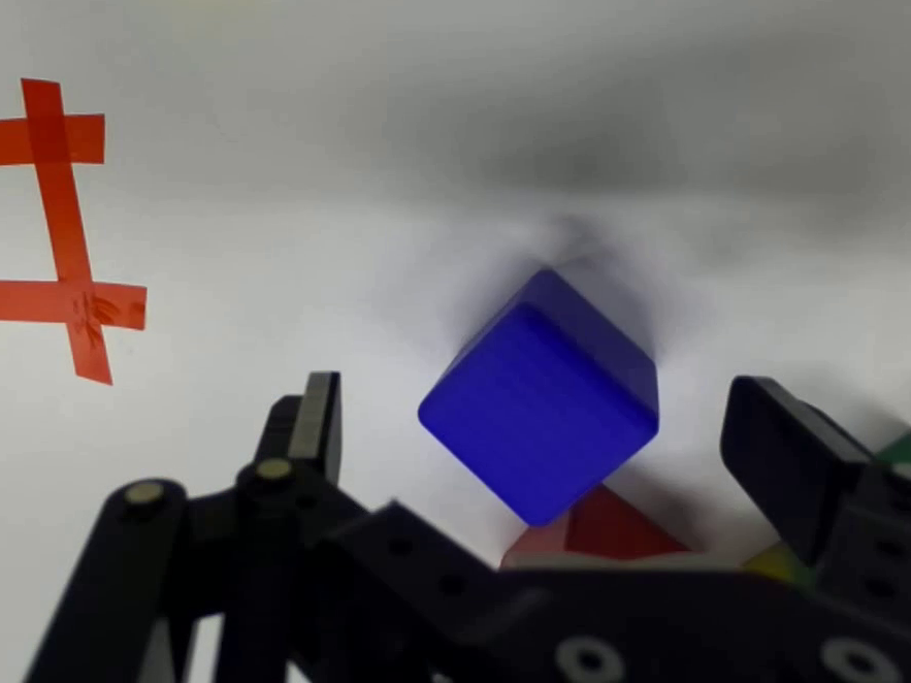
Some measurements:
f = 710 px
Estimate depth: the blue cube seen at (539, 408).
19.1 centimetres
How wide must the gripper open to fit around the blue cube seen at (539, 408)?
6.3 centimetres
